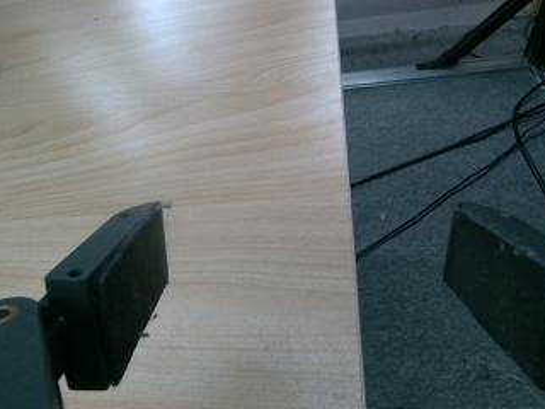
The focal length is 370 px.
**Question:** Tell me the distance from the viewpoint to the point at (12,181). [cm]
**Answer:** The distance from the camera to the point at (12,181) is 20.9 cm.

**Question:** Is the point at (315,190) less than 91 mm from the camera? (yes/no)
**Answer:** no

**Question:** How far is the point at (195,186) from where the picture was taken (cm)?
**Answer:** The distance from the camera to the point at (195,186) is 17.8 cm.

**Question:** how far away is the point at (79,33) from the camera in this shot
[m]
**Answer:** In camera coordinates, the point at (79,33) has a depth of 0.336 m.

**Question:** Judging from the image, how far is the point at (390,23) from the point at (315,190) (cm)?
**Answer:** Measured point to point, the point at (390,23) and the point at (315,190) are 158.1 cm apart.

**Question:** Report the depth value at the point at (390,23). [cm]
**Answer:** Seen from the camera, the point at (390,23) lies at a depth of 148.7 cm.

